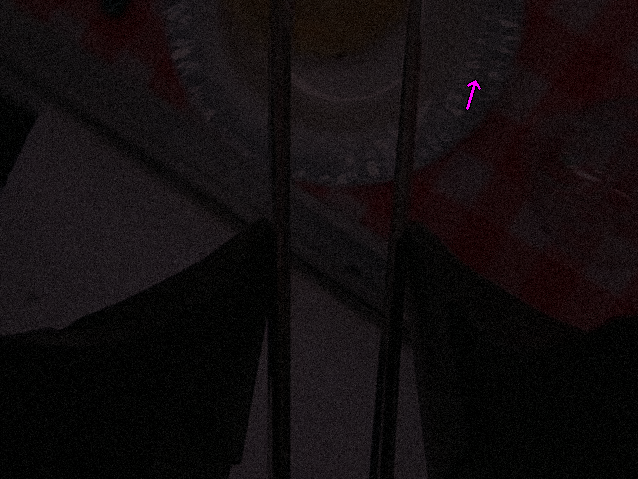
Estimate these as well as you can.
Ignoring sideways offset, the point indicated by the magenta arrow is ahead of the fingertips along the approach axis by 14 cm.
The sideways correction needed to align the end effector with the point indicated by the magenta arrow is 7 cm right.
